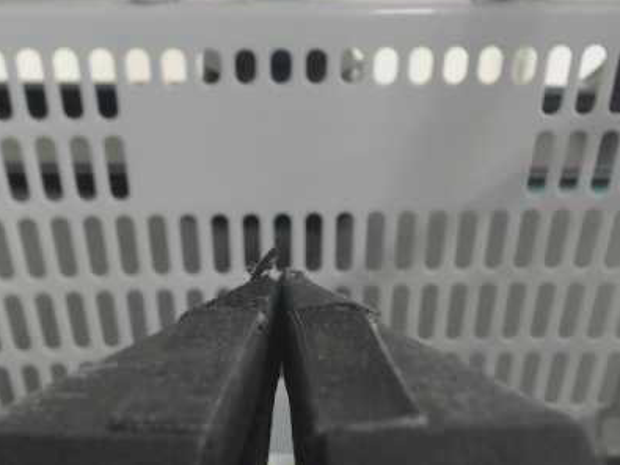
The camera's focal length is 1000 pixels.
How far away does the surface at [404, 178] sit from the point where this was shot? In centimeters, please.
Roughly 45.9 centimeters from the viewpoint.
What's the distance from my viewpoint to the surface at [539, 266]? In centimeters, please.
The depth is 50.5 centimeters.
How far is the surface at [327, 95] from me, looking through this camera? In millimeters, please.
The depth is 432 millimeters.
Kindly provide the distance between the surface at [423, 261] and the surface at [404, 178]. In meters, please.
They're about 0.054 meters apart.
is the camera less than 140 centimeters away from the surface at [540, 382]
Yes.
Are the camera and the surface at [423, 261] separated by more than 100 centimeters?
No.
